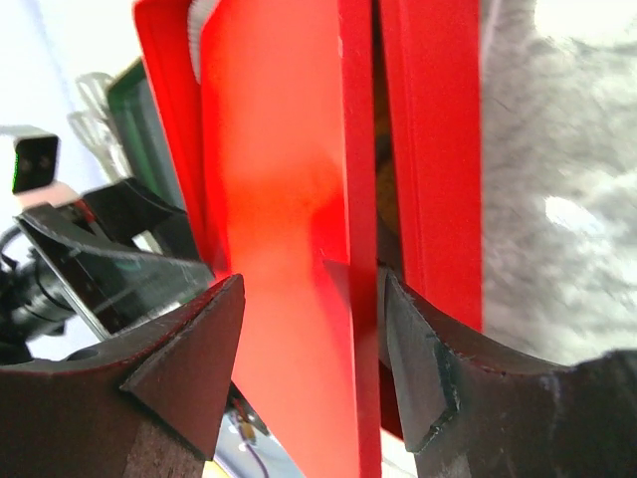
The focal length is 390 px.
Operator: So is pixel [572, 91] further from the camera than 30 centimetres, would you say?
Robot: No.
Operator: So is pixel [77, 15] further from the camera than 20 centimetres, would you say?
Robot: Yes.
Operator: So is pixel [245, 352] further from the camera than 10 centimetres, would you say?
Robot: Yes.
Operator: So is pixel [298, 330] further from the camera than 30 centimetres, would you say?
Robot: No.
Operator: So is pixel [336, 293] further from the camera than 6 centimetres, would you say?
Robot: Yes.
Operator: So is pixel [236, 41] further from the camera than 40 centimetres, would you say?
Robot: No.
